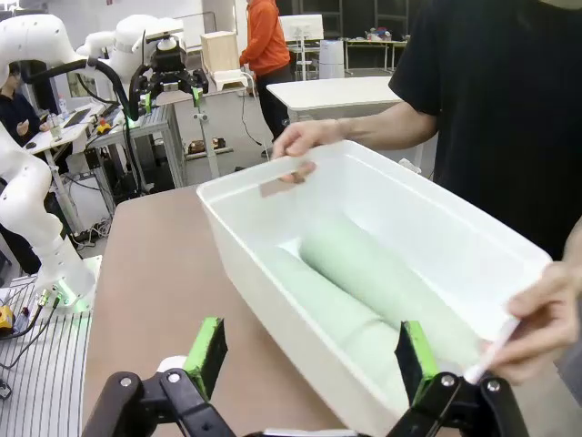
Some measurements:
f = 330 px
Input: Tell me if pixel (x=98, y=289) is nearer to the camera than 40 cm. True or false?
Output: false
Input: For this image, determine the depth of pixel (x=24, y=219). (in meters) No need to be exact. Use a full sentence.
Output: Looking through the camera, pixel (x=24, y=219) is about 0.73 m away.
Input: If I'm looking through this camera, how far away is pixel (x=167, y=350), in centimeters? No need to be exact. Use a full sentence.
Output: From where the picture was taken, pixel (x=167, y=350) is about 58 cm away.
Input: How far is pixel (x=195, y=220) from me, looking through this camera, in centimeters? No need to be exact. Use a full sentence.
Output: The depth of pixel (x=195, y=220) is 91 cm.
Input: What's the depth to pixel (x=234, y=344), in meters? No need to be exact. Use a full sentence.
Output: Looking through the camera, pixel (x=234, y=344) is about 0.56 m away.
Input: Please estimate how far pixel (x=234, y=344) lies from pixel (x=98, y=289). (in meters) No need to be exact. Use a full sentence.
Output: A string stretched from pixel (x=234, y=344) to pixel (x=98, y=289) would measure 0.44 m.
